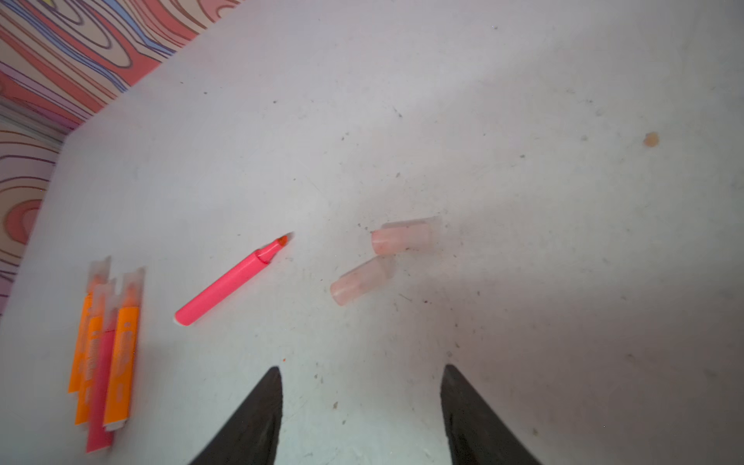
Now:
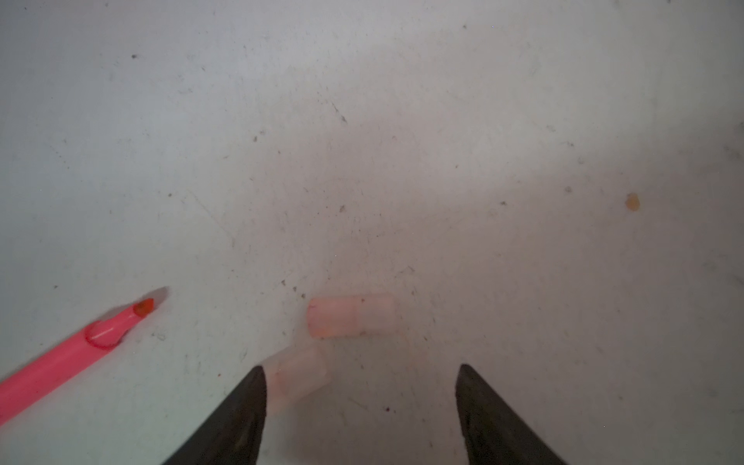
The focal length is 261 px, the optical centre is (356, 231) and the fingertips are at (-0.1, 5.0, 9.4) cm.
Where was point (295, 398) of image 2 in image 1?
[365, 294]
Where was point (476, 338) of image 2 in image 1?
[495, 255]
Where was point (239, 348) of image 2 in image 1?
[333, 264]
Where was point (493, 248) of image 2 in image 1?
[512, 190]
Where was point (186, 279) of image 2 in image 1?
[303, 227]
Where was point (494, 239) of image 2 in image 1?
[513, 183]
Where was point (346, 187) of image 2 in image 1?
[401, 160]
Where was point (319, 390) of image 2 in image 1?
[380, 288]
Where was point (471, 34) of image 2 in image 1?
[502, 33]
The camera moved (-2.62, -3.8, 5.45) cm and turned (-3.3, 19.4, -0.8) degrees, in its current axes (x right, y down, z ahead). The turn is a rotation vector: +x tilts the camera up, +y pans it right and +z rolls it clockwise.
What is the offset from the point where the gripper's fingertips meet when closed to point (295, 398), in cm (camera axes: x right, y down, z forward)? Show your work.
Match in image 1: (365, 294)
Lens distortion: small
Without the rotation = (365, 294) rotated by (3.3, -19.4, 0.8) degrees = (274, 280)
Parallax in y = 280 - 398 = -118 px
Pixels from centre = 280 - 231 = 49 px
Depth = (focal length * move down - pixels from centre * move ahead) / parallax = (261 * (-3.8) - 49 * 5.45) / (-118) = (-991.8 - 267.05) / (-118) = -1258.85 / (-118) = 10.7 cm
Right of the camera: about -2.5 cm
Down from the camera: about 6.4 cm
Offset = (right, down, depth) - fingertips = (-2.5, 6.4, 10.7) - (-0.1, 5.0, 9.4) = (-2.4, 1.4, 1.3) cm
Is that point where the fingertips would close? no
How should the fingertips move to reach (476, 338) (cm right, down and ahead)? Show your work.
Match in image 1: (495, 255)
Lens distortion: small
Without the rotation = (495, 255) rotated by (3.3, -19.4, 0.8) degrees = (395, 239)
Parallax in y = 239 - 338 = -99 px
Pixels from centre = 239 - 231 = 8 px
Depth = (focal length * move down - pixels from centre * move ahead) / parallax = (261 * (-3.8) - 8 * 5.45) / (-99) = (-991.8 - 43.6) / (-99) = -1035.4 / (-99) = 10.5 cm
Right of the camera: about 4.9 cm
Down from the camera: about 4.1 cm
Offset = (right, down, depth) - fingertips = (4.9, 4.1, 10.5) - (-0.1, 5.0, 9.4) = (5.0, -0.9, 1.1) cm
Is that point where the fingertips would close? maybe
